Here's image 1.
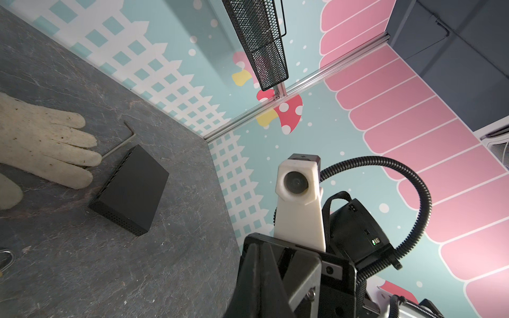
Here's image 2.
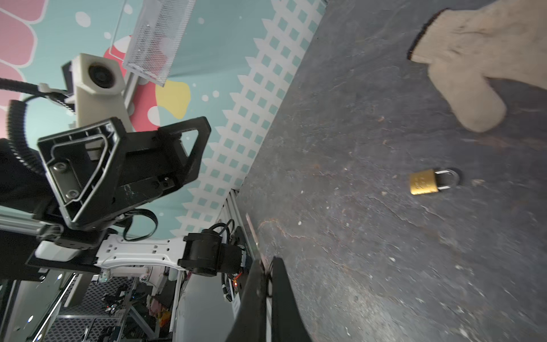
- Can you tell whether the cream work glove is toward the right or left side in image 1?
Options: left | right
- left
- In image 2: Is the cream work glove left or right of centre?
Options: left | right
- right
